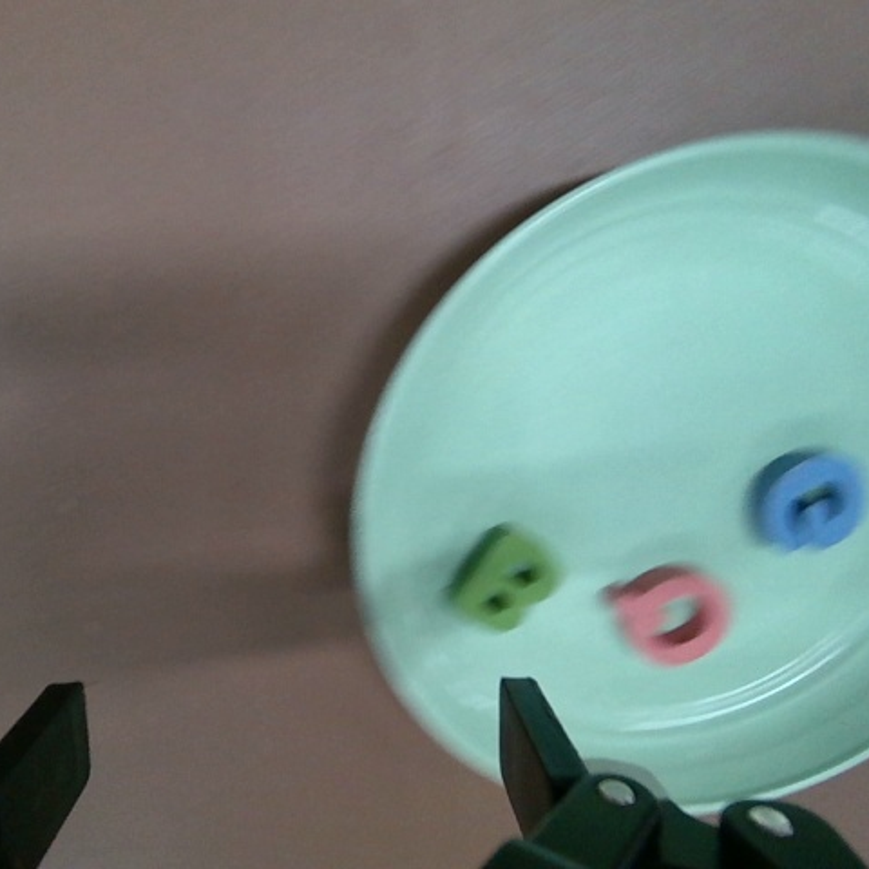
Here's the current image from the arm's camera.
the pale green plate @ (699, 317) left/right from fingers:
Right: 0.11 m.
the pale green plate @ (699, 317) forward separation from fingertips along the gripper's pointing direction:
0.04 m.
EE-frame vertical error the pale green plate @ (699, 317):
Up: 0.09 m.
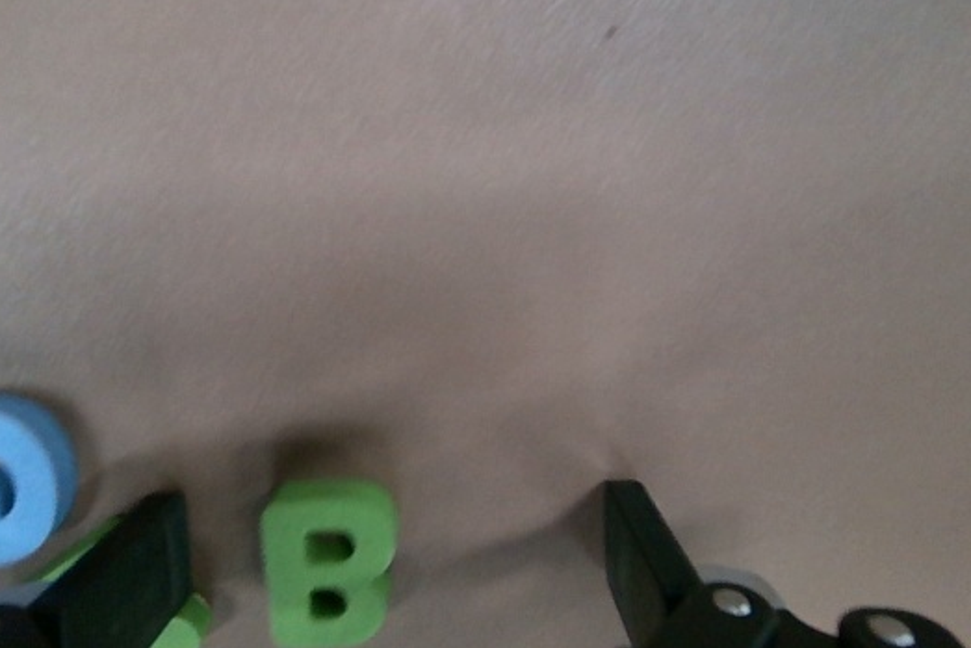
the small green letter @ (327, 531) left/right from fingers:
Left: 0.01 m.
